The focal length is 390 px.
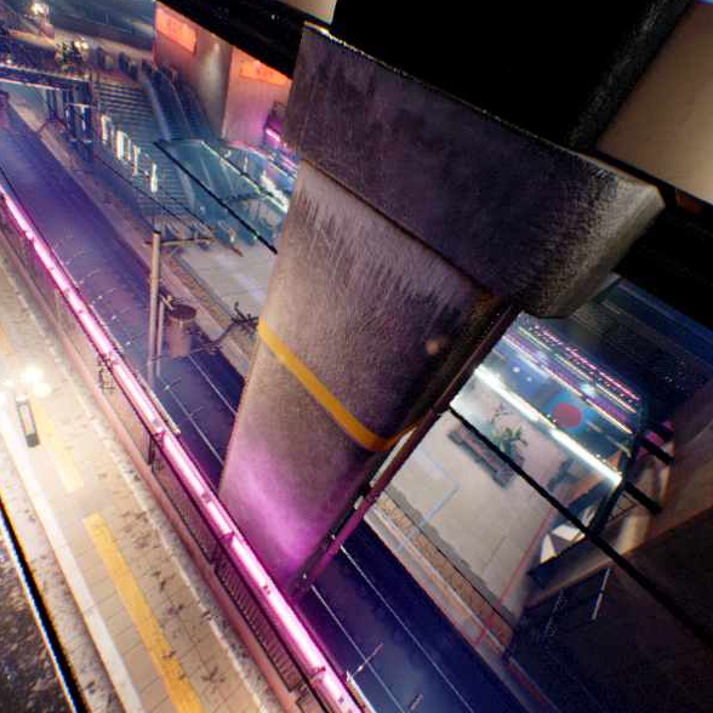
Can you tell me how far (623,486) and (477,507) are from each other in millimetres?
7295

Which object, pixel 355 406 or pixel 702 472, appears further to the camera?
pixel 702 472

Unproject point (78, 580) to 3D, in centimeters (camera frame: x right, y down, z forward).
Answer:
(-537, 430, 734)

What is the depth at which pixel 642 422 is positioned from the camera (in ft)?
57.9

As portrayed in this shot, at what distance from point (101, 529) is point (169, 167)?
31.2 meters

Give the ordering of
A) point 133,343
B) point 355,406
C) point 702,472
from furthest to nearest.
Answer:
point 133,343 > point 702,472 > point 355,406

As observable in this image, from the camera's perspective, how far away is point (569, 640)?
1585 centimetres

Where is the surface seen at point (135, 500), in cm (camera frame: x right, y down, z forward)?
(-506, 327, 873)

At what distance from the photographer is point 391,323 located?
500 centimetres

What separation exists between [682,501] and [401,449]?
12.0 metres

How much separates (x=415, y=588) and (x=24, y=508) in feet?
46.4

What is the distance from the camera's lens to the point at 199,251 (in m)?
27.9

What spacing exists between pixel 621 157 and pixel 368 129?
8.26ft

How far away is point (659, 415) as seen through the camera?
21.2 meters

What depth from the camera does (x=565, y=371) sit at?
2451 centimetres

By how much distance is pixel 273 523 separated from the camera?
8950 mm

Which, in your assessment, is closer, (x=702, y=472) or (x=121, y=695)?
(x=121, y=695)

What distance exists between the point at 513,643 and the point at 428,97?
1903 centimetres

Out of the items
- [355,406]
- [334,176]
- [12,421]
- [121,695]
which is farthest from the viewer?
[12,421]

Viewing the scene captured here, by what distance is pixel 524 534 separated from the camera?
19.8m

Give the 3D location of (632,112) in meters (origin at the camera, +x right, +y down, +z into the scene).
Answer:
(2.45, -2.18, 3.52)

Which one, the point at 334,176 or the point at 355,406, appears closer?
the point at 334,176

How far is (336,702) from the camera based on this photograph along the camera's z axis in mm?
6667
